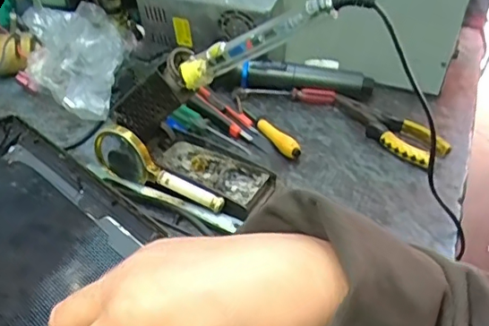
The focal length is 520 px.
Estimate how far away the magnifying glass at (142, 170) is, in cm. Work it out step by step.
Edges: (100, 129), (216, 213)
Physical span ≈ 13.8 cm
Apparent span = √((216 − 100)² + (213 − 129)²) = 143 px
Distance = focal length × physical span / apparent span = 520 × 13.8 / 143 = 50.2 cm
